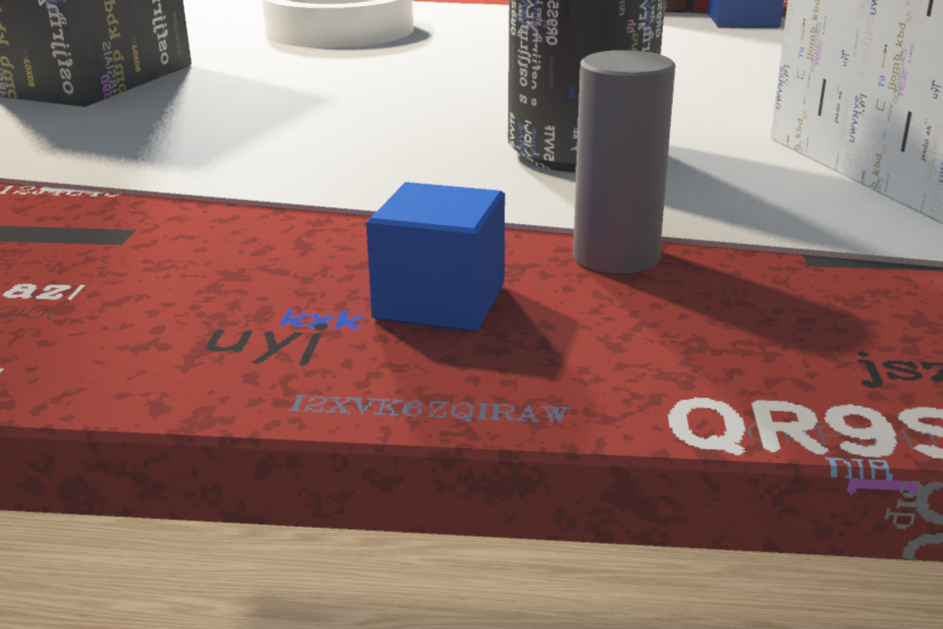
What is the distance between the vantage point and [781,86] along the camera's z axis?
45.3cm

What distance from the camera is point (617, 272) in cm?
34.6

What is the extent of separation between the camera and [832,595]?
125.2 centimetres

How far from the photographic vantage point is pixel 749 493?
255 millimetres

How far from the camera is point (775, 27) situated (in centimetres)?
66.9

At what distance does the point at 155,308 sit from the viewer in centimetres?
32.9

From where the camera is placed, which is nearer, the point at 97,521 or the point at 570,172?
the point at 570,172

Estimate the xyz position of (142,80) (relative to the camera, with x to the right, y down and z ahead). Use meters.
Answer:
(-0.177, -0.126, 0.558)

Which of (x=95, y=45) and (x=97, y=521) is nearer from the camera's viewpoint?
(x=95, y=45)

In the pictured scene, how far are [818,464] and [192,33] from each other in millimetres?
540

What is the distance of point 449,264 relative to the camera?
30.4 cm

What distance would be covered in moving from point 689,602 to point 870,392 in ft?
3.37

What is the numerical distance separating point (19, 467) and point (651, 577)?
1.10 metres

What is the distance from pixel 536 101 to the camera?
418 mm

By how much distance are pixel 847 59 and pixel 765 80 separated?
14.9 centimetres

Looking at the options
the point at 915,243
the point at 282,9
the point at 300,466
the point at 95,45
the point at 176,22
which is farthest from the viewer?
the point at 282,9

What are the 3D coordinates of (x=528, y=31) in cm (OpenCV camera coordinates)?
(2.3, -11.1, 40.9)
